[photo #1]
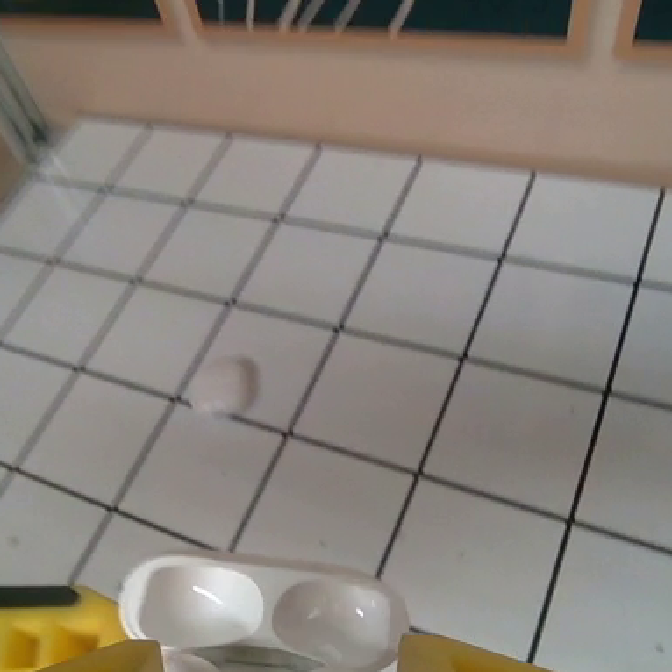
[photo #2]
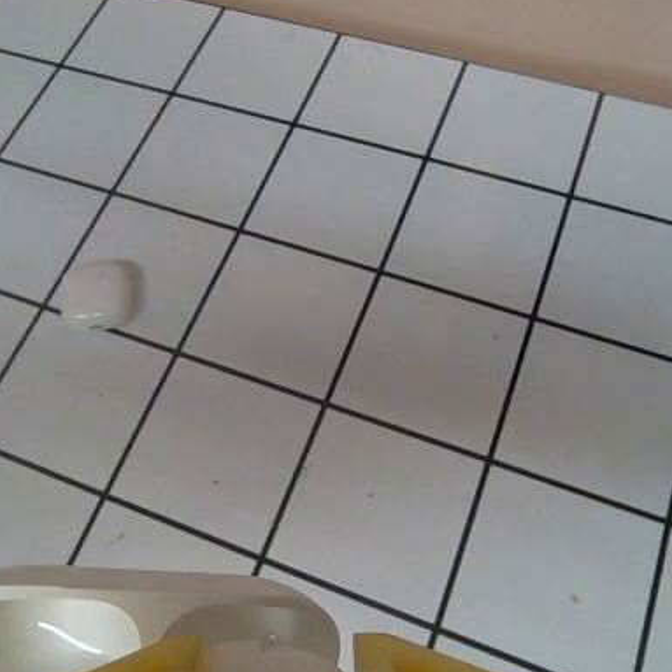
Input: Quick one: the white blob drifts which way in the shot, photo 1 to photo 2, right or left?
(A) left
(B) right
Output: A
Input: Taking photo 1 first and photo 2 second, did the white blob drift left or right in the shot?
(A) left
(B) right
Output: A
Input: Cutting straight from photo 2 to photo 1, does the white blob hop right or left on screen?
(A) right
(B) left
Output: A
